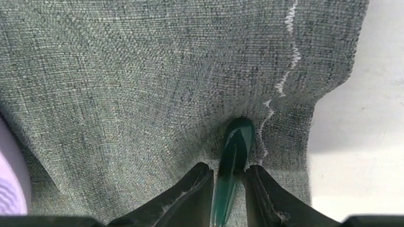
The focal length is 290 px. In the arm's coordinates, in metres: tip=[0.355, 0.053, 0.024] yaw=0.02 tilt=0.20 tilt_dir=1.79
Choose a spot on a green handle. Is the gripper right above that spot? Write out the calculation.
Green handle: at (236, 146)
Where the gripper would land: (228, 169)
Offset right in the image ≈ 0.004 m
Offset up in the image ≈ 0.018 m
Image right, in the arm's axes = (cos(yaw), sin(yaw)) = (cos(0.02), sin(0.02)) = (1.000, 0.020)
Image up, in the arm's axes = (-sin(yaw), cos(yaw)) = (-0.020, 1.000)
Move = offset right × image right + offset up × image up = 0.004 × (1.000, 0.020) + 0.018 × (-0.020, 1.000) = (0.004, 0.018) m
Target = tip + move = (0.355, 0.053) + (0.004, 0.018) = (0.359, 0.071) m
Length of the move = √(0.004² + 0.018²) = 0.018 m
Lined up (within 0.02 m)? 0.018 < 0.02, so yes
